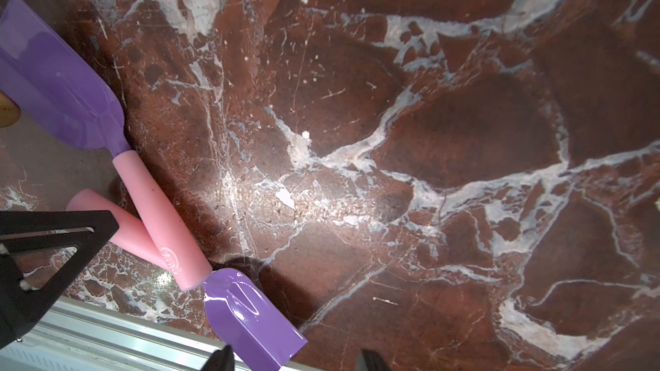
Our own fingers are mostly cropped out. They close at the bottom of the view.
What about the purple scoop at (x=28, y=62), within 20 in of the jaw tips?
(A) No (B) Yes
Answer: B
